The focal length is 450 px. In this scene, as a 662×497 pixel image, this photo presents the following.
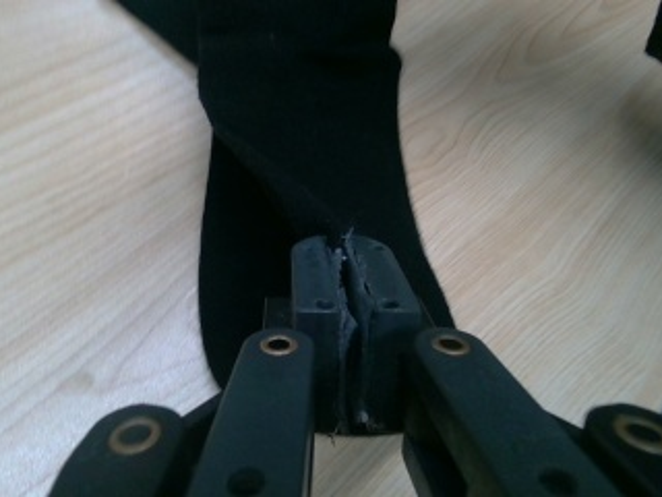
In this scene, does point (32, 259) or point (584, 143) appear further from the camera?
point (584, 143)

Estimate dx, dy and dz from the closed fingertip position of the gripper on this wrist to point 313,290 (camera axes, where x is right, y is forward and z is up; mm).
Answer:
(-3, -23, -2)

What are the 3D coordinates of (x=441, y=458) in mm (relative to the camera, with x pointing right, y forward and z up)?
(17, 71, -32)

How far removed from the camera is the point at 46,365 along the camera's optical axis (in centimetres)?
13.0

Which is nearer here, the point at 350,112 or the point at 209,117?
the point at 209,117

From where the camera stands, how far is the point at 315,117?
201 millimetres

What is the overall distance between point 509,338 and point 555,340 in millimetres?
18

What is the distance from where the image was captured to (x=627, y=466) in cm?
5.6

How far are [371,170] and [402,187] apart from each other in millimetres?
15

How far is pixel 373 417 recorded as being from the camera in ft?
0.279

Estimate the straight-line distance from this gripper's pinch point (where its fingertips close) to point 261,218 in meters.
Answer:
0.064

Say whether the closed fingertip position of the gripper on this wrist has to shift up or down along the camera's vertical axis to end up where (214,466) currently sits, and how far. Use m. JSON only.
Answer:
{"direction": "down", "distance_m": 0.019}

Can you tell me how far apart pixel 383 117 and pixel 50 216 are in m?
0.148

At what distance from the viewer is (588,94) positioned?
0.253m

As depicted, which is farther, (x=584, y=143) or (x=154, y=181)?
(x=584, y=143)

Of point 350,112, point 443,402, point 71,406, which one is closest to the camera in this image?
point 443,402

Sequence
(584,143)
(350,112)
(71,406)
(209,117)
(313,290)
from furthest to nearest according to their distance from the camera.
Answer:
(584,143) → (350,112) → (209,117) → (71,406) → (313,290)

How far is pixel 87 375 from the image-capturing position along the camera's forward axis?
13.1 centimetres

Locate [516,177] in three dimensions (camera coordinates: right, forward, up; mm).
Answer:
(84, 213, 33)

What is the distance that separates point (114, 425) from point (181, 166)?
13.3 cm

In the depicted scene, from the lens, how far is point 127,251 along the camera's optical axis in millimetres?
153

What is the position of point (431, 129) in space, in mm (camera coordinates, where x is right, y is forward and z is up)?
(46, 215, 56)

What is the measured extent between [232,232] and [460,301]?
90 mm

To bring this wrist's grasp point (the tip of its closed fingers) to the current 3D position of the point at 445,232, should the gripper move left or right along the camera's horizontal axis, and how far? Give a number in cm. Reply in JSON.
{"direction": "right", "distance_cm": 4.7}

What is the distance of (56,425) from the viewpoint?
0.123 meters

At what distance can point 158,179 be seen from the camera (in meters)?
0.169

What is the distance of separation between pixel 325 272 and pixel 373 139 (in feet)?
0.392
